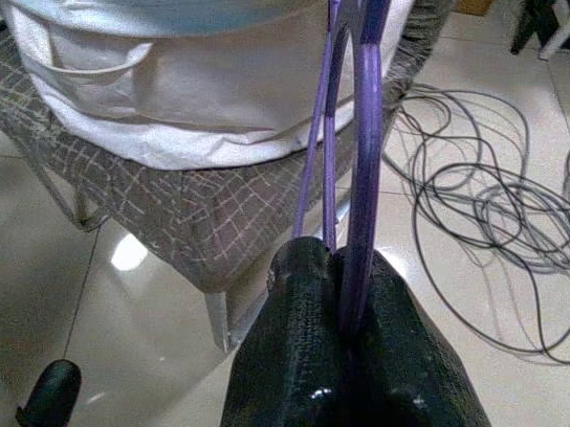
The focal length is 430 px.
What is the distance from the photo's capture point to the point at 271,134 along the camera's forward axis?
402mm

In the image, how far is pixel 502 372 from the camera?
0.771m

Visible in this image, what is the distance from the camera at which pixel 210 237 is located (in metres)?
0.396

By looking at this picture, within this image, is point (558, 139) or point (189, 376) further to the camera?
point (558, 139)

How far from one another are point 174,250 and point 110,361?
438 millimetres

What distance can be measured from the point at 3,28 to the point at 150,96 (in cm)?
29.1

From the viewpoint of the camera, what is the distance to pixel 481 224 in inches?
36.00

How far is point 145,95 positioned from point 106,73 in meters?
0.034

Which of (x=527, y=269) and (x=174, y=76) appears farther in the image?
(x=527, y=269)

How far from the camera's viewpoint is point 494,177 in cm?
97.4

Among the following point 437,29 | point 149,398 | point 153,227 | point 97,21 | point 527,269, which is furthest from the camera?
point 527,269

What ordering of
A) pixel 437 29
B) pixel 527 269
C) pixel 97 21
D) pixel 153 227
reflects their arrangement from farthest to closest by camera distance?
pixel 527 269 → pixel 437 29 → pixel 153 227 → pixel 97 21

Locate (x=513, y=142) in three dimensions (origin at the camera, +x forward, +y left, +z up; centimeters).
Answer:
(102.6, -56.6, 17.4)

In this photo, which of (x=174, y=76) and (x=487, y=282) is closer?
(x=174, y=76)

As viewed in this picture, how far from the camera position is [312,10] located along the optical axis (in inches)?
11.93

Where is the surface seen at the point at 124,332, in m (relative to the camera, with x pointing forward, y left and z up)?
(0.753, 0.284, -0.211)

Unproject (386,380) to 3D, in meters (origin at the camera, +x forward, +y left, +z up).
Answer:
(0.058, -0.014, -0.023)

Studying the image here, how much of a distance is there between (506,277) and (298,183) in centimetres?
63.8

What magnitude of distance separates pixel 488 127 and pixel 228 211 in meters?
0.878

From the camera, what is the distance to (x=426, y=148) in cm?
100.2

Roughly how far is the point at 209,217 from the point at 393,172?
654 mm

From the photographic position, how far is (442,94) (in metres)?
1.084

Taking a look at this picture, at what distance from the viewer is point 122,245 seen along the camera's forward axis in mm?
828
